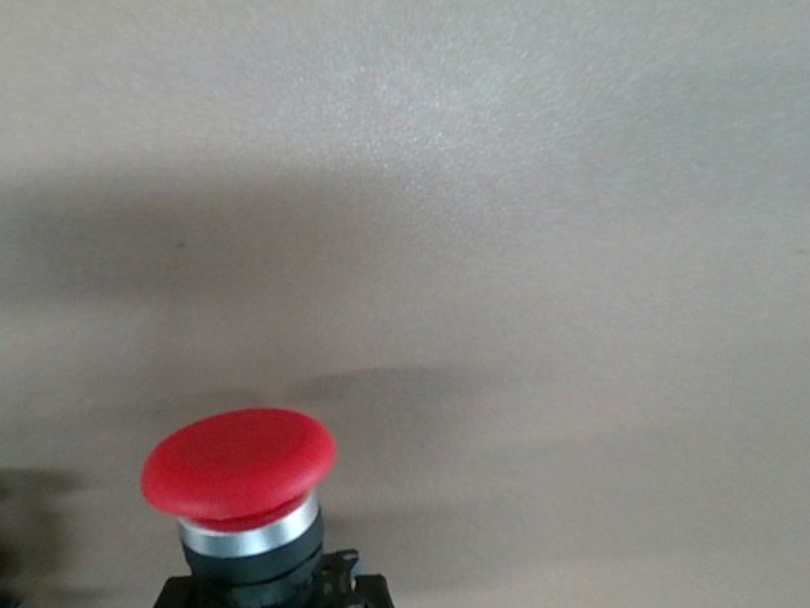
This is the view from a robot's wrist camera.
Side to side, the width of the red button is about 0.04 m.
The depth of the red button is 0.13 m.
